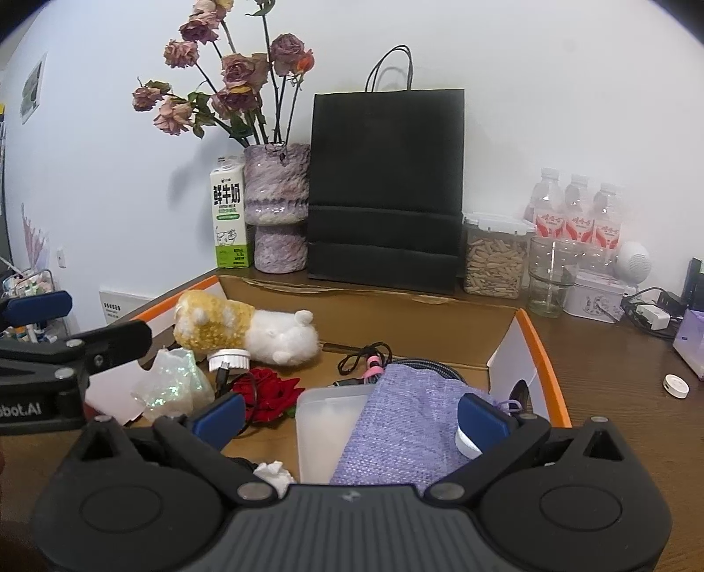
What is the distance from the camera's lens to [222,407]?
108 millimetres

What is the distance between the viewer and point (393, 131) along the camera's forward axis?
1.469 ft

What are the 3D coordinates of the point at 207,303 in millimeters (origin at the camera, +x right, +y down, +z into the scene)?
(-121, -12, 254)

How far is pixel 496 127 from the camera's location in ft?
1.572

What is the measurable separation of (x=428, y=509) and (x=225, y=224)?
0.662m

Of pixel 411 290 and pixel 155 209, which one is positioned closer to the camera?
pixel 411 290

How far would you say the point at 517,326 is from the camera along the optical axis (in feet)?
0.881

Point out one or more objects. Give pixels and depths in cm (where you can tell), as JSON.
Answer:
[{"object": "cardboard box", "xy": [539, 352], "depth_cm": 20.6}, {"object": "little crumpled tissue wad", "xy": [274, 472]}, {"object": "pink tie", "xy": [373, 372]}, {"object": "frosted plastic container", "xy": [327, 434], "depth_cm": 18.2}, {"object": "lilac knit pouch", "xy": [407, 423], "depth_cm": 18.3}, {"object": "milk carton", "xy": [229, 220], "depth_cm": 60.7}]

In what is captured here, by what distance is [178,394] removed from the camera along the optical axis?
20.0 centimetres

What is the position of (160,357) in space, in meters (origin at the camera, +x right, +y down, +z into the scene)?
(-0.150, 0.031, 0.222)

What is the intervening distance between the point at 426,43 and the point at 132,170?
0.874 meters

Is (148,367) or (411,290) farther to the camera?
(411,290)

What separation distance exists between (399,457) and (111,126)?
1.218m

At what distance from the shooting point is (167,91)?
45.7 cm

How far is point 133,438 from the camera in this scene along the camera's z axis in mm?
73

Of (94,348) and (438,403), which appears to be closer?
(94,348)

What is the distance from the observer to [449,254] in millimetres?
490

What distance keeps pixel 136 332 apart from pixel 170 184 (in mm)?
807
